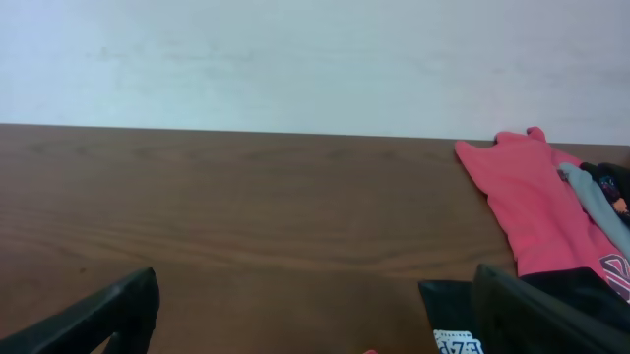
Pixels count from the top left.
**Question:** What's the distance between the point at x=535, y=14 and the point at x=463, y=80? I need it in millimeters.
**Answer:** 129 mm

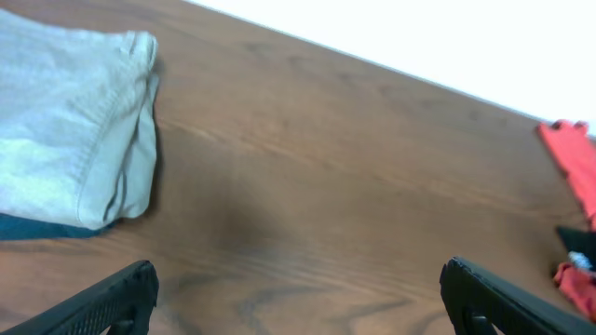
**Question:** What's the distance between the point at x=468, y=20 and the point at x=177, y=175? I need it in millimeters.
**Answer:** 627 mm

